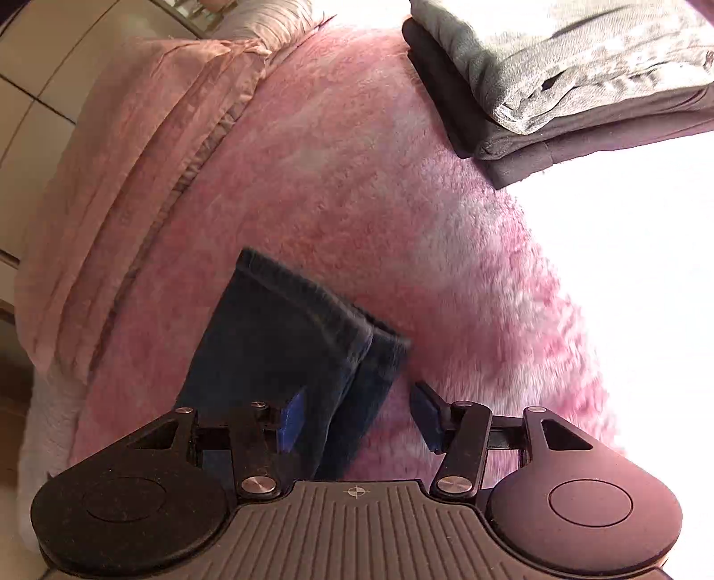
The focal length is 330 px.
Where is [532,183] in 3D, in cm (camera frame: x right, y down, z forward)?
(10.6, -7.0, 15.5)

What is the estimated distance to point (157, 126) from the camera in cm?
38.9

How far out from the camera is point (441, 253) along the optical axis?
17.4 cm

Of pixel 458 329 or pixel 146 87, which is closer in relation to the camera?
pixel 458 329

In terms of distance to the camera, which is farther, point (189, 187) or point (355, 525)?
point (189, 187)

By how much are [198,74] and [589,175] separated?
524 mm

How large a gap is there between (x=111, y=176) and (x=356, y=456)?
0.532 meters

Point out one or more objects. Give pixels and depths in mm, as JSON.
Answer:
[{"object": "fluffy pink blanket", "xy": [357, 188], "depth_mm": 232}]

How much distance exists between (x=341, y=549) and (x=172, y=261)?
0.448 metres

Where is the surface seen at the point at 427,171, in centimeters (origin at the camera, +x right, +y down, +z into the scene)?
(5.5, -9.0, 20.1)

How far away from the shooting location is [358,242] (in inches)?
8.34

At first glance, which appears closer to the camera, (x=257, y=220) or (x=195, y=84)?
(x=257, y=220)

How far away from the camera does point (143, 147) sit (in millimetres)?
400

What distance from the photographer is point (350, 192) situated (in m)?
0.235

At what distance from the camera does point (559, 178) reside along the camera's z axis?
0.145m

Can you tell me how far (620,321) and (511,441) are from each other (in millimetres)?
85

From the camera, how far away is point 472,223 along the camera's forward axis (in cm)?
16.6

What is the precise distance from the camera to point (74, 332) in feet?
1.516
